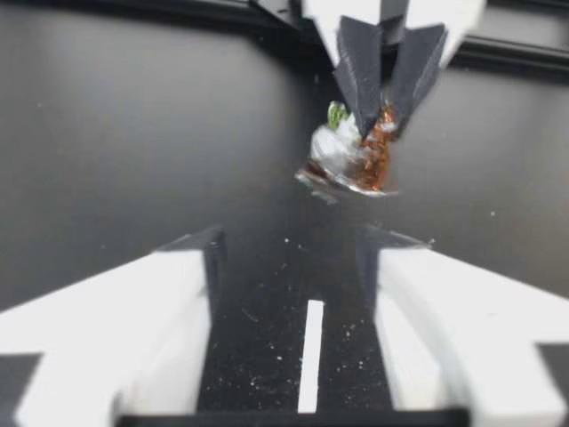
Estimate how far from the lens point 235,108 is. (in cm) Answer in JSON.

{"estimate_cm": 48.0}

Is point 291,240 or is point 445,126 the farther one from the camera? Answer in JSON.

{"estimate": "point 445,126"}

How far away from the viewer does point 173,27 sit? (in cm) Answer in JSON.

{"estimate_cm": 56.6}

